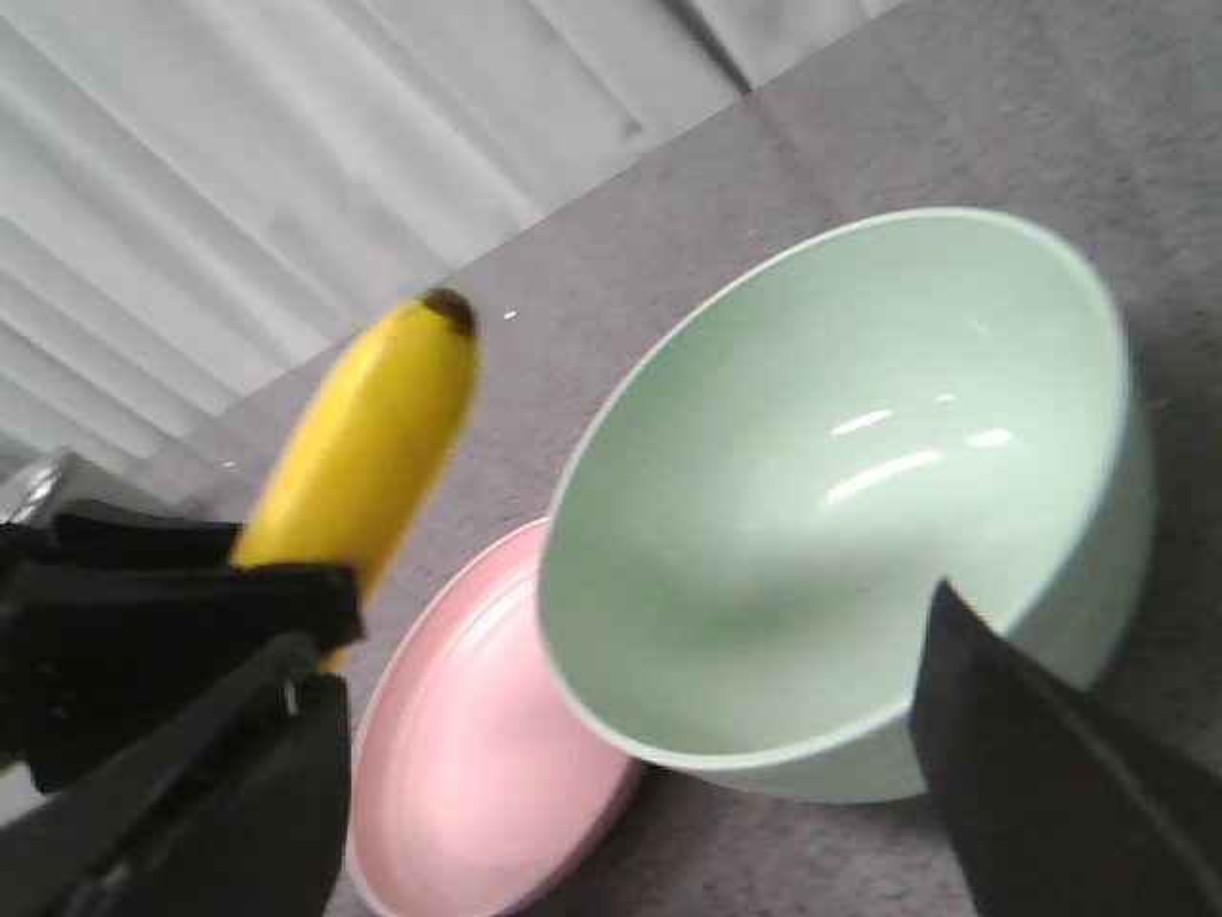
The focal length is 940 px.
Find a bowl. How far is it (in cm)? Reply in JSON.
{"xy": [898, 409], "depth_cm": 35.8}
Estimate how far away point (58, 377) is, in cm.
126.0
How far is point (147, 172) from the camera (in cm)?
92.2
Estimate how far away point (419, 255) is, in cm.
93.0
